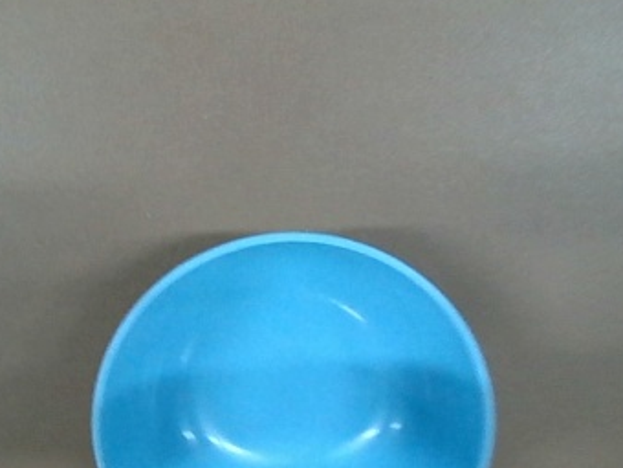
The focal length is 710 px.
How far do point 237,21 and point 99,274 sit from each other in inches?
4.42

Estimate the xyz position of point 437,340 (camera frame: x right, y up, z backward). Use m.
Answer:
(0.043, -0.037, -0.251)

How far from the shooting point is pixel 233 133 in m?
0.275

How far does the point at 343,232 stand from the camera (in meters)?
0.284

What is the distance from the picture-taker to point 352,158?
28.0 cm

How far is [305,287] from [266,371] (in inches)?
1.54

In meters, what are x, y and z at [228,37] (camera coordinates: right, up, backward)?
(-0.032, 0.075, -0.271)

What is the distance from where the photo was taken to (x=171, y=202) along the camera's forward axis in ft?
0.908

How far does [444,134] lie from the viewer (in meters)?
0.282

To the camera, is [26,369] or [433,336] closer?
[433,336]

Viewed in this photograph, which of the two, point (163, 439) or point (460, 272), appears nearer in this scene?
point (163, 439)

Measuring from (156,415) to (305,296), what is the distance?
0.072 metres

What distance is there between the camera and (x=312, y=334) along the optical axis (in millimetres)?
278

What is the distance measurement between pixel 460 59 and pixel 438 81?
1.2cm

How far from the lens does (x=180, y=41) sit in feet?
0.885

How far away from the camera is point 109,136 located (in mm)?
272

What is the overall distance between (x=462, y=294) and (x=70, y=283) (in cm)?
15.7

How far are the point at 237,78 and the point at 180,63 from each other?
0.022 m

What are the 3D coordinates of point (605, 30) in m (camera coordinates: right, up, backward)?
(0.112, 0.078, -0.282)

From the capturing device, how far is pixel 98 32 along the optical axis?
10.51 inches

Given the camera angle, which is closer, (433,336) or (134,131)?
(433,336)
